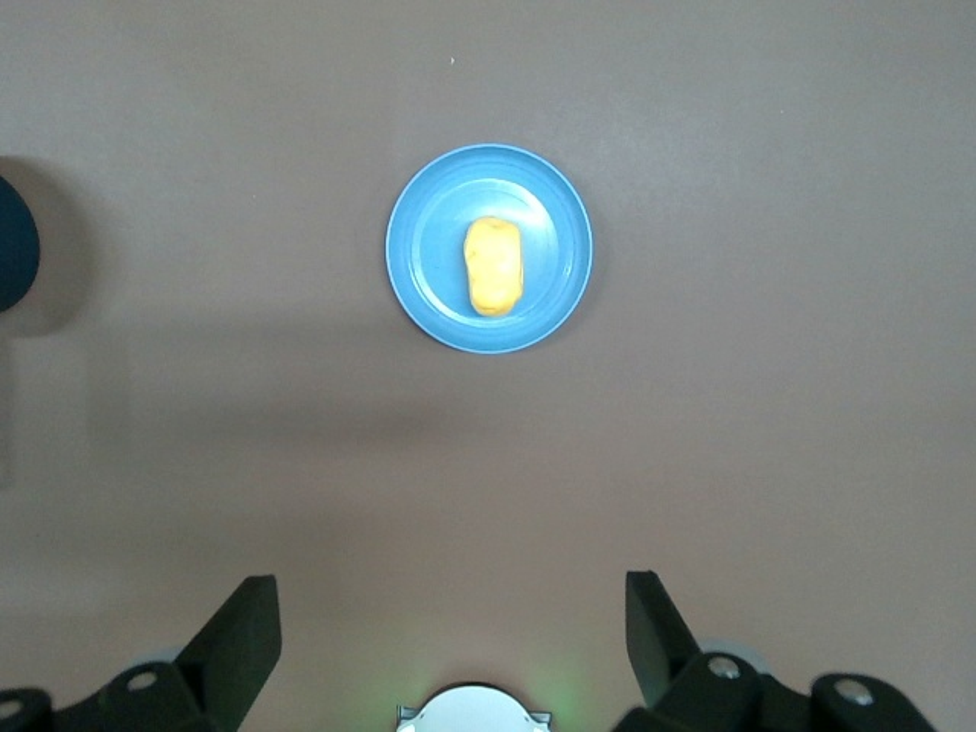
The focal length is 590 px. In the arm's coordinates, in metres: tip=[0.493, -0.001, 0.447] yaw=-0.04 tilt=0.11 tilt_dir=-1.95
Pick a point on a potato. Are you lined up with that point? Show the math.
Potato: at (491, 267)
Spot straight below the gripper: (491, 334)
Offset right in the image ~ 0.002 m
Offset up in the image ~ 0.067 m
Image right, in the arm's axes = (cos(yaw), sin(yaw)) = (cos(-0.04), sin(-0.04)) = (0.999, -0.040)
Image up, in the arm's axes = (-sin(yaw), cos(yaw)) = (0.040, 0.999)
Move = offset right * image right + offset up * image up = 0.002 * (0.999, -0.040) + 0.067 * (0.040, 0.999) = (0.005, 0.067) m
New position = tip + move = (0.493, -0.001) + (0.005, 0.067) = (0.498, 0.066) m
Length of the move = sqrt(0.005**2 + 0.067**2) = 0.067 m
Lined up (within 0.02 m)? 0.067 >= 0.02, so no
